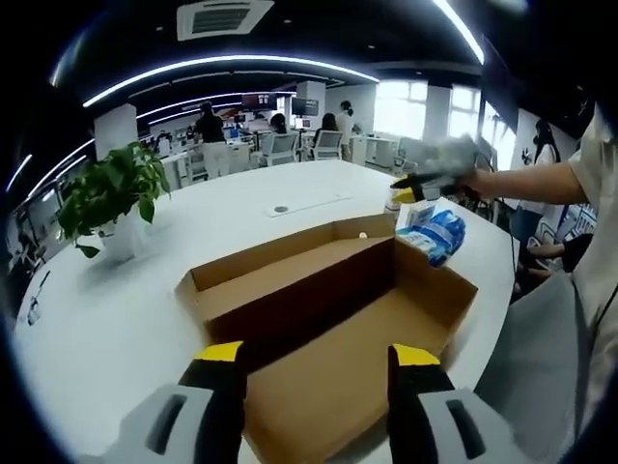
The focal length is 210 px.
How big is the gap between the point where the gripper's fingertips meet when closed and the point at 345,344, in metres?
0.143

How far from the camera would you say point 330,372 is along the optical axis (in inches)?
8.32

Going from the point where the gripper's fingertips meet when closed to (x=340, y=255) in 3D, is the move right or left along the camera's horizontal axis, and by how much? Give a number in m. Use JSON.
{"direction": "right", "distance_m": 0.032}

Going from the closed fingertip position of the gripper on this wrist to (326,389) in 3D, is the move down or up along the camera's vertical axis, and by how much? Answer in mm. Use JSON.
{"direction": "down", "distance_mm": 105}

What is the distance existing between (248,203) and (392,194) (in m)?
0.443

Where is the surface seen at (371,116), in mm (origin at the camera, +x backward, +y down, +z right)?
(-4351, -3551, 1394)

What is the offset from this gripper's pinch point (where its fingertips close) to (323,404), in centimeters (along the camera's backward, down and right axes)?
(-5.3, 11.6, 0.9)

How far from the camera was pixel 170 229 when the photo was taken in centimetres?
48.6

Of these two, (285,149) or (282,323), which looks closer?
(282,323)

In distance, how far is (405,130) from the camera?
3.867 m

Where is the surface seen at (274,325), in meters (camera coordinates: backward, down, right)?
(-0.218, 0.083, -0.049)

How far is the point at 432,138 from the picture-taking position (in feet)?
11.427

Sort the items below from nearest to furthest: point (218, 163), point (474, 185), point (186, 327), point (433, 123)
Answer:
1. point (186, 327)
2. point (474, 185)
3. point (218, 163)
4. point (433, 123)

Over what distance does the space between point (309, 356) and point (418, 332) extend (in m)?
0.160

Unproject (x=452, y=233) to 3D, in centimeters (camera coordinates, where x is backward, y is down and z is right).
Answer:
(-41.8, -4.5, 32.8)

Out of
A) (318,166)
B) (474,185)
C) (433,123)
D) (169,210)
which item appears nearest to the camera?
(474,185)

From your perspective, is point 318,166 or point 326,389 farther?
point 318,166

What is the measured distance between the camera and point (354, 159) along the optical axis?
3790 mm

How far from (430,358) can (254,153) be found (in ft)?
10.427

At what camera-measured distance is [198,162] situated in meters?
2.387

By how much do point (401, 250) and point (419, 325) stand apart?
0.118m

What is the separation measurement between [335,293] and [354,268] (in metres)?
0.042

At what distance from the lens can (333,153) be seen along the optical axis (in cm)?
295.2

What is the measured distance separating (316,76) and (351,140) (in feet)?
9.531

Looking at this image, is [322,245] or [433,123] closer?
[322,245]

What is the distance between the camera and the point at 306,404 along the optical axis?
0.177 metres

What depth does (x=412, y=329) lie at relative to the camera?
260 millimetres
